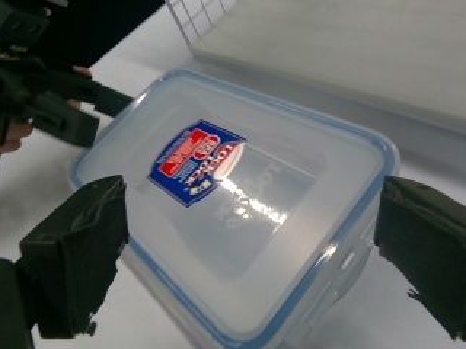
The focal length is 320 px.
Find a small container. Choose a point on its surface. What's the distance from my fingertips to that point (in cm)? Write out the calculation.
Where the fingertips would meet: at (248, 192), depth ≈ 11.2 cm
Small container: at (252, 173), depth ≈ 16.8 cm
Ahead = object depth - fingertip depth = 16.8 - 11.2 = 5.6 cm
Right of the fingertips ≈ 0.6 cm
Down from the fingertips ≈ -0.7 cm
Total distance = sqrt(ahead^2 + right^2 + down^2) = sqrt(5.6^2 + 0.6^2 + (-0.7)^2) = 5.7 cm
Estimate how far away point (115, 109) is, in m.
0.29
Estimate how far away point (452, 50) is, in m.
0.23
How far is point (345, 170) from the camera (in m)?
0.15
